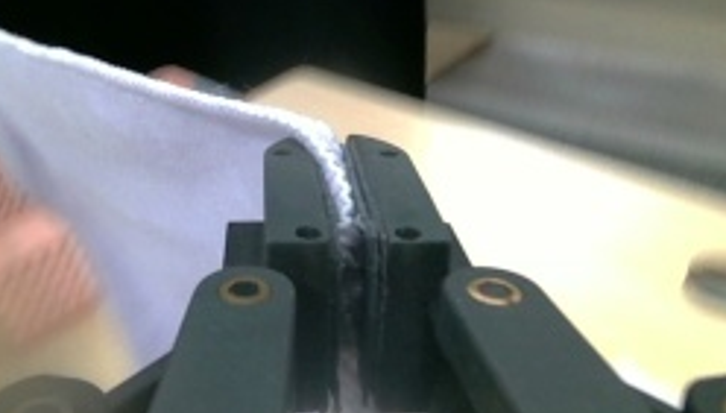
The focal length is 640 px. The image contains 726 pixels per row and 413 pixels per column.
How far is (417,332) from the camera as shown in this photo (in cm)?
8.1

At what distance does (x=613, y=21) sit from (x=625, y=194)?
1130 mm

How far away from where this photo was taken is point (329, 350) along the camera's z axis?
0.266 ft

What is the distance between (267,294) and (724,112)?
1.93 m

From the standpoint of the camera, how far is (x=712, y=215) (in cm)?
52.3

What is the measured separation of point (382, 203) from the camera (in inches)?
3.46

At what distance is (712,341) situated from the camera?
43.3cm

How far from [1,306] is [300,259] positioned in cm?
48.2

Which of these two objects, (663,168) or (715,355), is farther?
(663,168)

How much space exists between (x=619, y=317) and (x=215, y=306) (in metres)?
0.44

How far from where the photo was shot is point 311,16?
1343mm

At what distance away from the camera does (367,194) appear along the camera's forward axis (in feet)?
0.30

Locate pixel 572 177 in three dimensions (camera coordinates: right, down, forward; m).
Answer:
(0.180, -0.027, 0.585)

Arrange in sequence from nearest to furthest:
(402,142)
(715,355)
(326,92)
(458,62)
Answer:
(715,355) < (402,142) < (326,92) < (458,62)

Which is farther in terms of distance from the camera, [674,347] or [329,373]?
[674,347]

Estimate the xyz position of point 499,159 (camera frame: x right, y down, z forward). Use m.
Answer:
(0.125, -0.045, 0.619)

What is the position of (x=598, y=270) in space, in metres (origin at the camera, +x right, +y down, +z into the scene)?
(0.167, 0.045, 0.492)

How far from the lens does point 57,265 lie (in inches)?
19.15

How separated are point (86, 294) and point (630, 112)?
1.65 metres

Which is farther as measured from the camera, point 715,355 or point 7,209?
point 7,209

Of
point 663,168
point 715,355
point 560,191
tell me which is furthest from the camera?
point 663,168

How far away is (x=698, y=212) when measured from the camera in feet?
1.74

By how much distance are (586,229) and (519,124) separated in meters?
1.38
